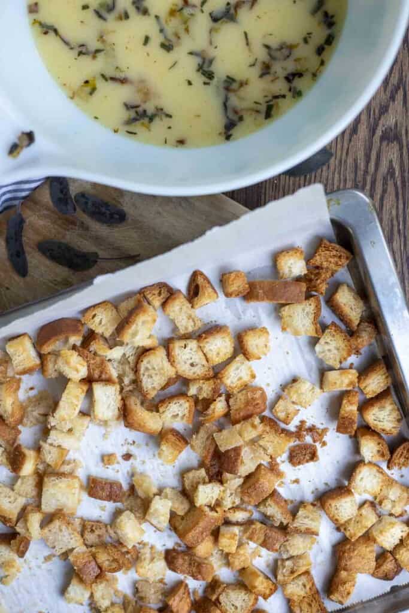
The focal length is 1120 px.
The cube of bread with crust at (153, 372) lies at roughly 28.4 in from the camera.
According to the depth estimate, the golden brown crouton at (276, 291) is 27.8 in from the camera.
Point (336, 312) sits 28.3 in from the camera.
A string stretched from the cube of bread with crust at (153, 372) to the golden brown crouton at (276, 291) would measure 3.7 in.
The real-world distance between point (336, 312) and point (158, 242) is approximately 4.9 in.
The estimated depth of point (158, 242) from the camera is 28.5 in.
